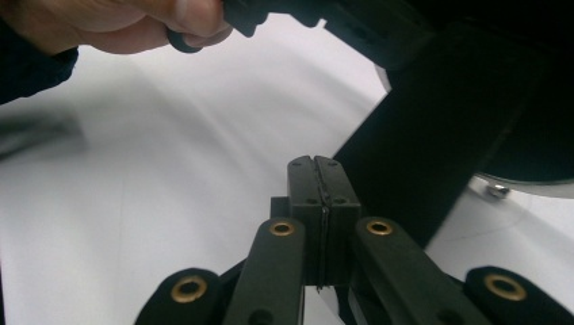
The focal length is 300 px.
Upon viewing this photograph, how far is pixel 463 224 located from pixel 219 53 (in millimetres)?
260

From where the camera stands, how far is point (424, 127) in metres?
0.109

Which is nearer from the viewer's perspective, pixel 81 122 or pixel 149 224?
pixel 149 224

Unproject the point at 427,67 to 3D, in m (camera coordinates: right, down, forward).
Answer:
(0.055, -0.037, 0.115)

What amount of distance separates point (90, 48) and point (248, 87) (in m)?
0.189

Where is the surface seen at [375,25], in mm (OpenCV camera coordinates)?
(35, -53, 113)

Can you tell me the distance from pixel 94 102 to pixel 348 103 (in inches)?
8.55

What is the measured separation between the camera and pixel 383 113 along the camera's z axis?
0.116m

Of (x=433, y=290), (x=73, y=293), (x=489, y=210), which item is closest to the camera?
(x=433, y=290)

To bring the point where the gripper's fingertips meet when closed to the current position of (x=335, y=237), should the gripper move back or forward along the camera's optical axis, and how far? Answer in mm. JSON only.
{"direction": "back", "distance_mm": 36}

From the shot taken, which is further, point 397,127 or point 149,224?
point 149,224

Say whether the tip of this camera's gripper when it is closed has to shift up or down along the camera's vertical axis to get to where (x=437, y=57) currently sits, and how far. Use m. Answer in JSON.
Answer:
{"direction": "up", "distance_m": 0.048}

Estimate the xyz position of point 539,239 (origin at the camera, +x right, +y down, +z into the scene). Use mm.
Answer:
(141, 43, 163)

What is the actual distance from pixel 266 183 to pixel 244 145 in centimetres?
3.9

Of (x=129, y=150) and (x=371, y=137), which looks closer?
(x=371, y=137)

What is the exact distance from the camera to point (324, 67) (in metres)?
0.280

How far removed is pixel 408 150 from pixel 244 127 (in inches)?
5.67

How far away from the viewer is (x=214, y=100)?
0.820ft

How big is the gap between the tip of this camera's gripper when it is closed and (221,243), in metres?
0.081

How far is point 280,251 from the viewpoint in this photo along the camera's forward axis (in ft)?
0.203

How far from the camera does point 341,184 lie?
0.273 feet

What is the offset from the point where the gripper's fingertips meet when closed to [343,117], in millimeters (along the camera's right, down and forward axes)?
(36, -42, 121)

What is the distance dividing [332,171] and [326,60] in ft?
0.737

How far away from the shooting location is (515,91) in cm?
10.2

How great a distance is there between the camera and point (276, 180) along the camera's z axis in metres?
0.195

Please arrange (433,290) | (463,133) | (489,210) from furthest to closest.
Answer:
(489,210)
(463,133)
(433,290)

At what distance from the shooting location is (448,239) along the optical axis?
16.5 centimetres
